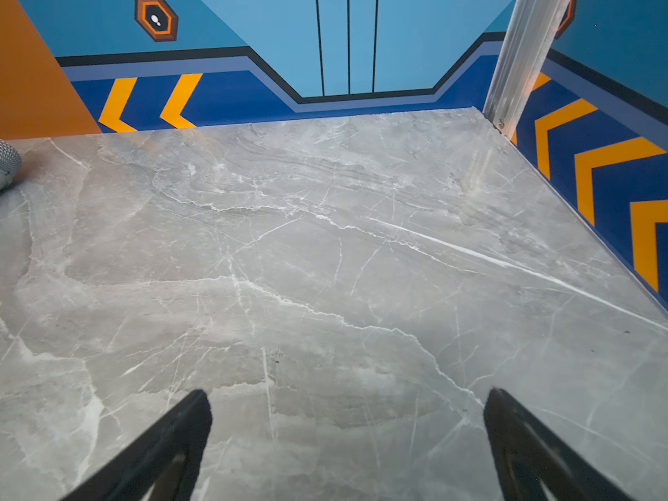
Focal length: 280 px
Prompt: What distance separates the surface at [251, 397] from the camera? No need to be exact.
Response: From the viewpoint of this photo, the surface at [251, 397] is 17cm away.

Prompt: What distance is the surface at [384, 398] from the camera at? No need to be exact.
Response: The surface at [384, 398] has a depth from the camera of 17cm.

Prompt: Estimate the distance between the camera and the surface at [153, 43]. No need to be exact.
Response: The surface at [153, 43] sits 35cm from the camera.

Prompt: Which one's further back, the surface at [245, 461] or the surface at [440, 114]?
Response: Of the surface at [245, 461] and the surface at [440, 114], the one with the larger depth is the surface at [440, 114].

Prompt: Which is more close to camera, the surface at [332, 54] or the surface at [16, 263]?
Response: Between the surface at [332, 54] and the surface at [16, 263], the one closer to the camera is the surface at [16, 263].

Prompt: How far are the surface at [251, 397] and the surface at [440, 114] from each other? No need to be exact.
Response: Measured in 3D, the distance from the surface at [251, 397] to the surface at [440, 114] is 39cm.

